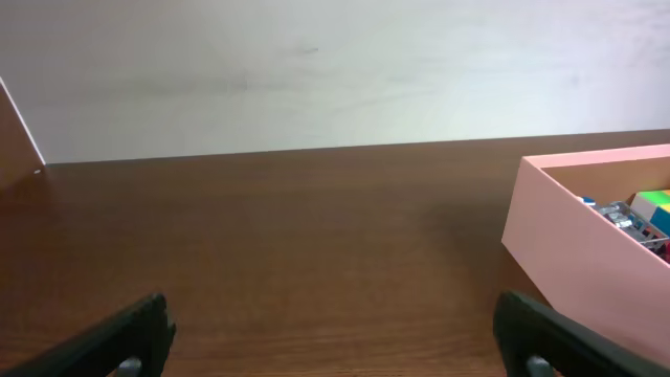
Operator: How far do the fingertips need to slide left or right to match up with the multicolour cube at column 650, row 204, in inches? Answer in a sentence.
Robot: Relative to the jaws, the side-to-side position of the multicolour cube at column 650, row 204 is 12.4 in to the right.
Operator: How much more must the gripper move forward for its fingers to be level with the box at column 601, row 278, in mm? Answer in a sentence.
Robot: Along the gripper's pointing direction, the box at column 601, row 278 lies ahead of the fingertips by 119 mm.
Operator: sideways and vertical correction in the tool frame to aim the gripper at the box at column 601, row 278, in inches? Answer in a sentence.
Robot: The alignment correction needed for the box at column 601, row 278 in gripper coordinates is 7.5 in to the right and 3.6 in down.
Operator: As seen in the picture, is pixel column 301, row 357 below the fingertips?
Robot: Yes.
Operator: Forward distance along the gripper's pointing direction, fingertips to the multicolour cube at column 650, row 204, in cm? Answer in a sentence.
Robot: The fingertips would come level with the multicolour cube at column 650, row 204 after a forward move of 22.5 cm.
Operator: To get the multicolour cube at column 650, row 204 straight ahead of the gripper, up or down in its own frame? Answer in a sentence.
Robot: In the tool frame, the vertical direction toward the multicolour cube at column 650, row 204 is down.
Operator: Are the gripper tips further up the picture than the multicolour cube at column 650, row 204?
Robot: No.
